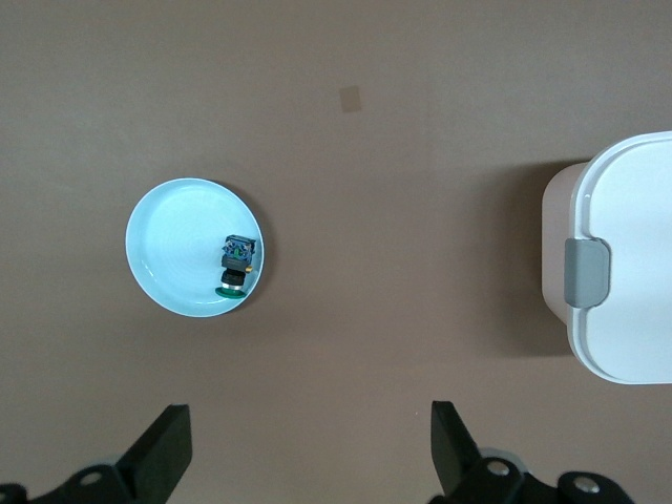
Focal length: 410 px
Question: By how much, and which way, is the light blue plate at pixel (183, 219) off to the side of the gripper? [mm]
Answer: Left by 198 millimetres

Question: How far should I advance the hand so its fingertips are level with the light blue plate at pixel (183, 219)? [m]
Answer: Around 0.384 metres

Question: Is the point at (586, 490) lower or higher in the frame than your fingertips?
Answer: Lower

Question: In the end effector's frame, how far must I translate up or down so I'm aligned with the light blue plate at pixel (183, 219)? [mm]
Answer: Up by 78 millimetres

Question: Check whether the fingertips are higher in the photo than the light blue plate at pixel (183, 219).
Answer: No

